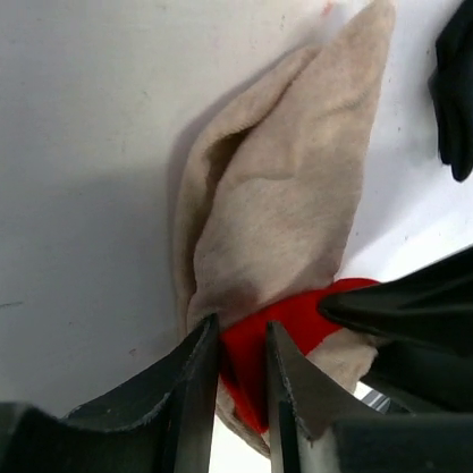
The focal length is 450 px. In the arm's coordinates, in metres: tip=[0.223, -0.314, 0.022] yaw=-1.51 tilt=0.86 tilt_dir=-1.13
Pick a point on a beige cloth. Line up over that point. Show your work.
Beige cloth: pixel (272, 184)
Spot straight below the gripper: (241, 327)
Error right in the image ≈ 0.016 m
Error up in the image ≈ 0.046 m
Image right, in the arm's axes = (cos(yaw), sin(yaw)) = (cos(-1.51), sin(-1.51)) = (0.061, -0.998)
Image up, in the arm's axes = (-sin(yaw), cos(yaw)) = (0.998, 0.061)
Move = error right × image right + error up × image up = 0.016 × (0.061, -0.998) + 0.046 × (0.998, 0.061) = (0.047, -0.013) m
Target = tip + move = (0.223, -0.314) + (0.047, -0.013) = (0.270, -0.327) m
Length of the move = √(0.047² + (-0.013)²) = 0.049 m
Lined up before the move (within 0.02 m)? 0.049 ≥ 0.02, so no
